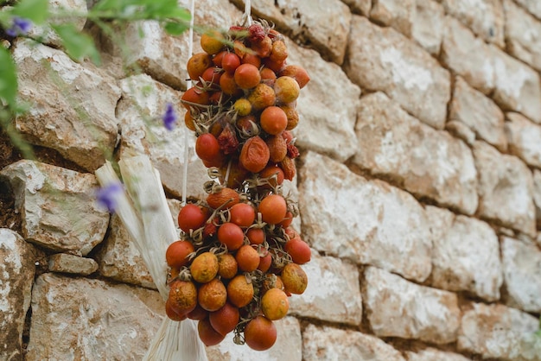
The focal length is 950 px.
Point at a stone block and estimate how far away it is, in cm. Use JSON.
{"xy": [363, 219], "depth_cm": 164.2}
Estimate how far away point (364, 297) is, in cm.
160.2
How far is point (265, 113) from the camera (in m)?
1.128
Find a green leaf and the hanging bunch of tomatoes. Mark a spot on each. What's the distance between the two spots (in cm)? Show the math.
Green leaf: at (77, 43), depth ≈ 80.4 cm
Hanging bunch of tomatoes: at (241, 191), depth ≈ 115.2 cm
Difference across the image ≈ 18.2 cm
Depth difference = 115.2 − 80.4 = 34.8 cm
Straight-line distance = √(difference across the image² + depth difference²) = √(18.2² + 34.8²) = 39.3 cm
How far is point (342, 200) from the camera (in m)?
1.615
